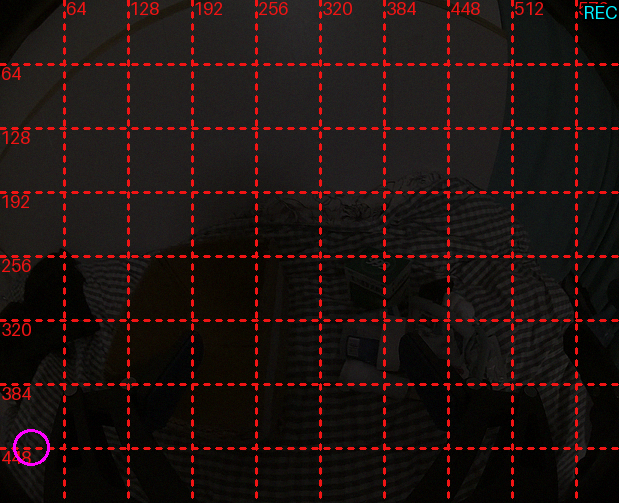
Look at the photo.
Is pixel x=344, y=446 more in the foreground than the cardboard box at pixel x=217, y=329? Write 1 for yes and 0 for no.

1

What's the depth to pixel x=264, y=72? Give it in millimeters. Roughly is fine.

~327 millimetres.

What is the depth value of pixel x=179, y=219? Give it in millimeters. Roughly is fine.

~533 millimetres.

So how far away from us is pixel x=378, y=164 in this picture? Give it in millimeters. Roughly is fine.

~474 millimetres.

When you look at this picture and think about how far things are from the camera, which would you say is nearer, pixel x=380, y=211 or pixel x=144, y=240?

Pixel x=380, y=211.

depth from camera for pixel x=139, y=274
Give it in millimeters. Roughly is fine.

~468 millimetres.

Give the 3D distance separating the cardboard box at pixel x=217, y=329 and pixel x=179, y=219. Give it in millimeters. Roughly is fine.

~295 millimetres.

